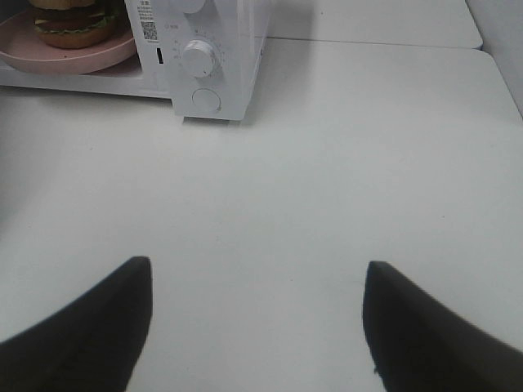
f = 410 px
| forward distance from the gripper tips along the gripper's pointing direction to the microwave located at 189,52 | 35.0 centimeters |
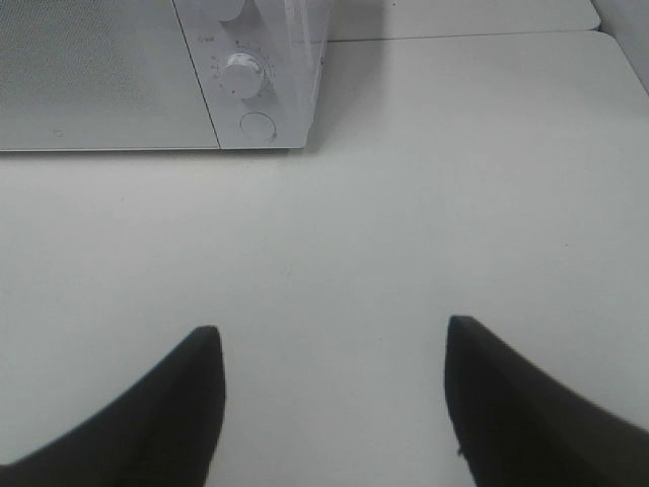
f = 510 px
| forward distance from the gripper tips along the gripper's pointing direction to the microwave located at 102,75 | 39.1 centimeters |
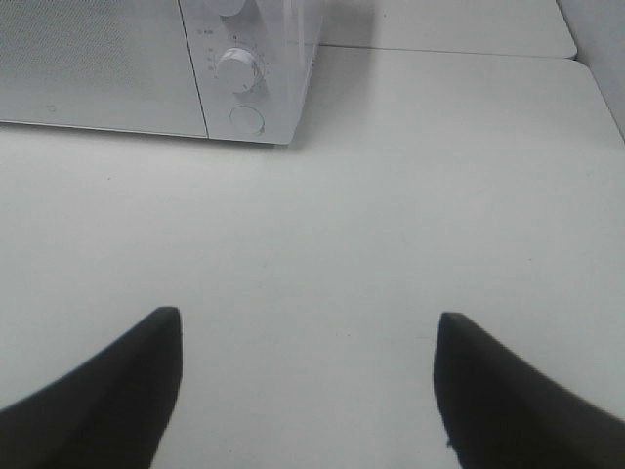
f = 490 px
| forward distance from the gripper tips along the gripper's pointing direction to the round button located at 246,119 | 39.1 centimeters |
